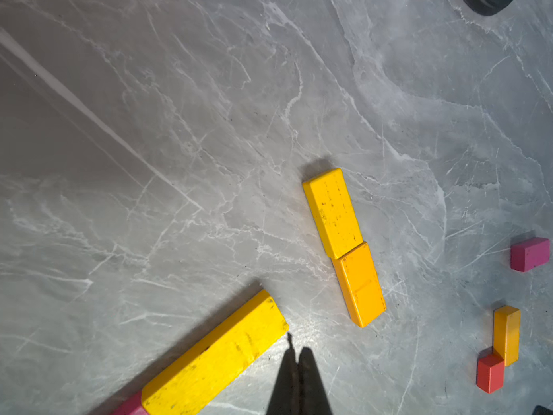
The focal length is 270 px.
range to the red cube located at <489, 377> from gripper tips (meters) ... 0.338
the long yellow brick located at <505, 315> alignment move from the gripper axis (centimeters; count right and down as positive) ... (24.7, 16.1)
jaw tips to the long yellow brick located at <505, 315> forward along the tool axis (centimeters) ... 17.1
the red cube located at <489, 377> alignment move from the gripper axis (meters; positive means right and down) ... (0.222, 0.215)
